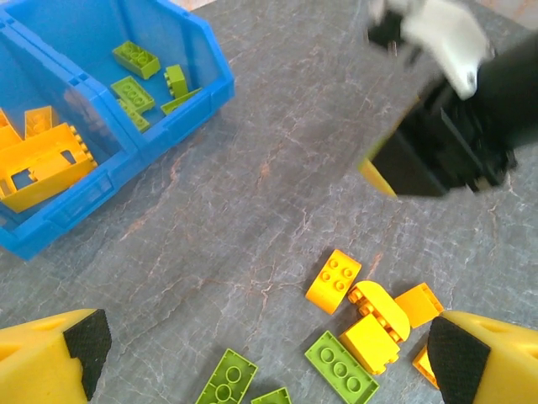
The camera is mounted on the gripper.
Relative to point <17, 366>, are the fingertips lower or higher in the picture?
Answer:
higher
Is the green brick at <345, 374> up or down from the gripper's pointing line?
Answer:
down
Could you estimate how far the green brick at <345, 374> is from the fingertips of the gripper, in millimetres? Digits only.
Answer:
246
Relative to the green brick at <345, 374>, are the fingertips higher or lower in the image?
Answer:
higher
